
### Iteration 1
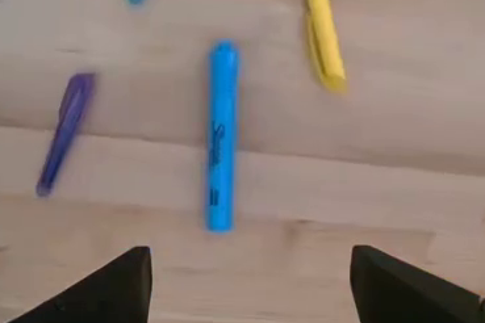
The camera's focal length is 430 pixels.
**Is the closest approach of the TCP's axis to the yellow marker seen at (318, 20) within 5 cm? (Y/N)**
N

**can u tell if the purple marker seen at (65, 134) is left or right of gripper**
left


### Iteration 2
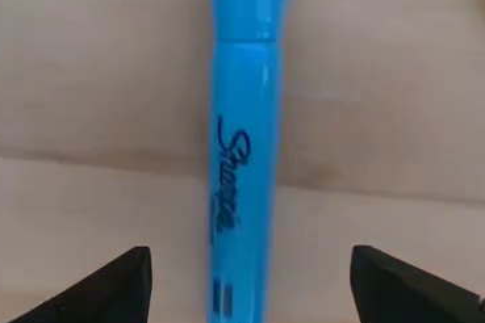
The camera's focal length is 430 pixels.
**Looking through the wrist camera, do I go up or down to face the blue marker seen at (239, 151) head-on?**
up

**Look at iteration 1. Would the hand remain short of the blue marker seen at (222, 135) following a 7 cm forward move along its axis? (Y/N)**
Y


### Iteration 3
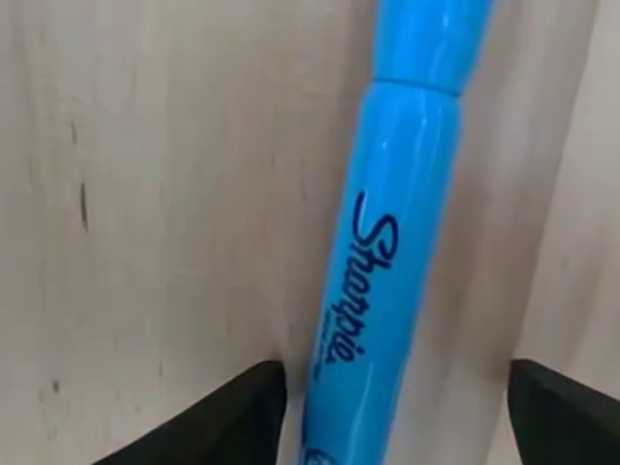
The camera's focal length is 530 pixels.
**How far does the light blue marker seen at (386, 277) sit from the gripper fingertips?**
around 3.2 cm


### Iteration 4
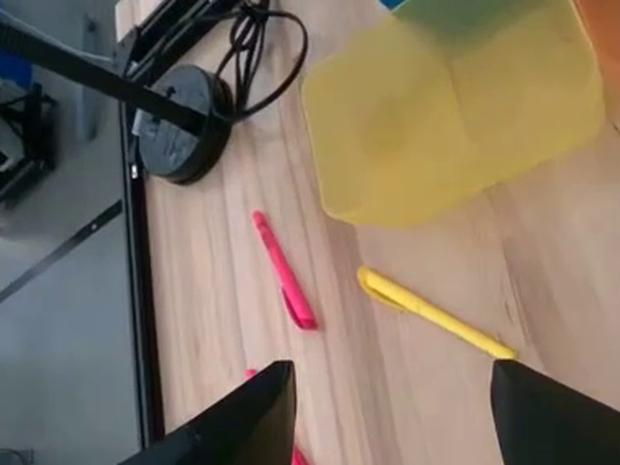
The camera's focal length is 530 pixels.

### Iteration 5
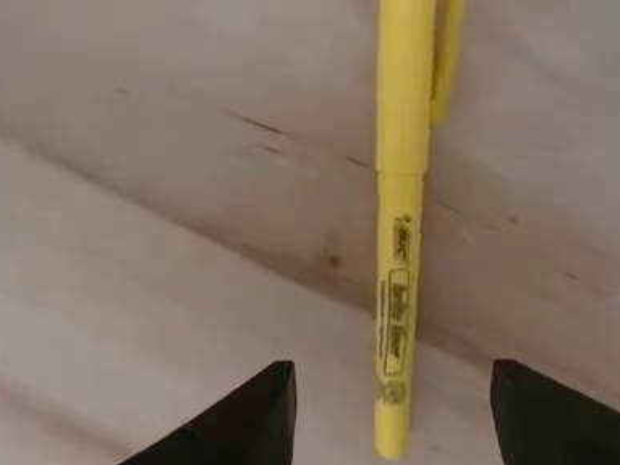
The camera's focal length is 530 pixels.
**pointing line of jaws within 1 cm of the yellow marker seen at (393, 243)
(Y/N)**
N


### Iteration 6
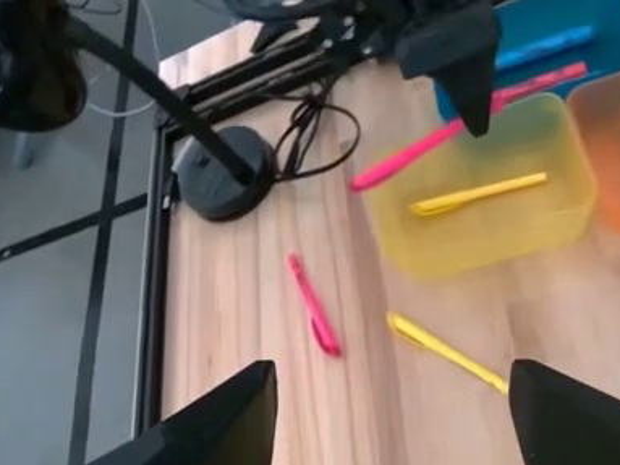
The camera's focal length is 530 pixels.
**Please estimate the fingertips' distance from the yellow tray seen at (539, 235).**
around 38.7 cm

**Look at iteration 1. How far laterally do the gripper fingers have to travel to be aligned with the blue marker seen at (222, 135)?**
left 0.7 cm

